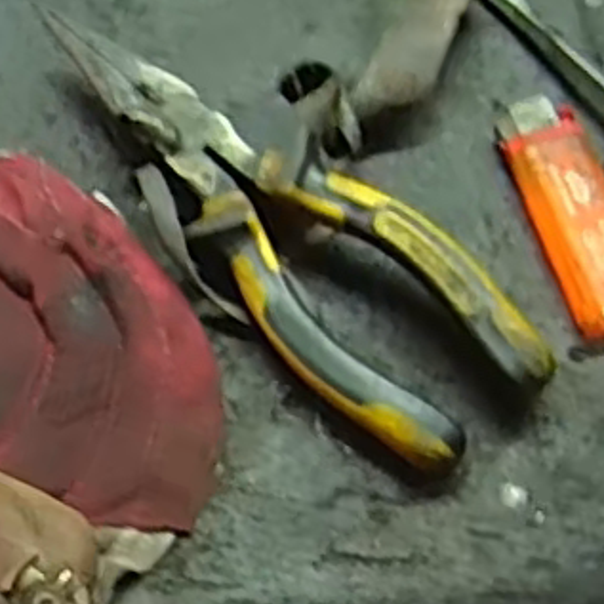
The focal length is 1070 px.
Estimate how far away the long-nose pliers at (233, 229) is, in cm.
30.4
